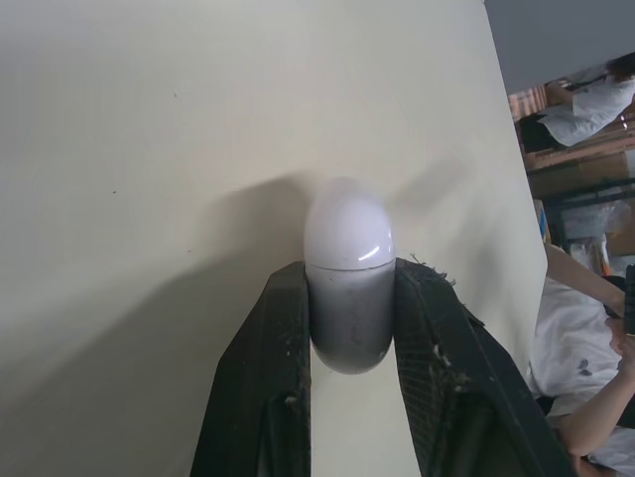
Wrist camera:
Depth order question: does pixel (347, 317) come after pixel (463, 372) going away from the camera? Yep
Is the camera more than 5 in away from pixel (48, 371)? Nope
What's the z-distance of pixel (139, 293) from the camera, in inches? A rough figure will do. 3 in
